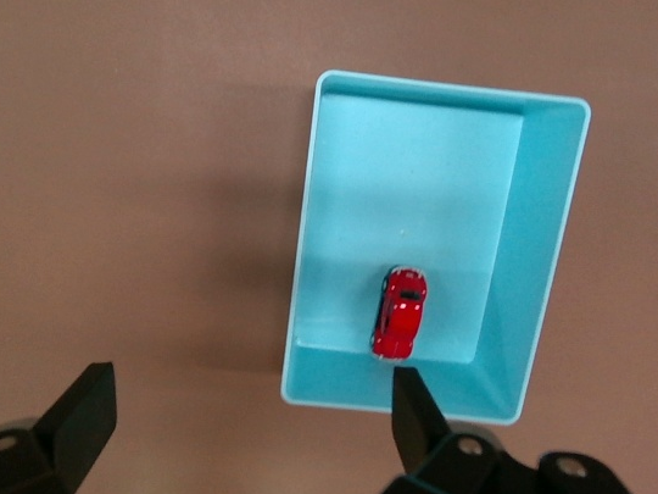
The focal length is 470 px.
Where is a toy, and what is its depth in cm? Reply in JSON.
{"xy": [399, 310], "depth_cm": 49.7}
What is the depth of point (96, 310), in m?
0.55
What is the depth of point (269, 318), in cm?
55.3
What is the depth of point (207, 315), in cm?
55.2
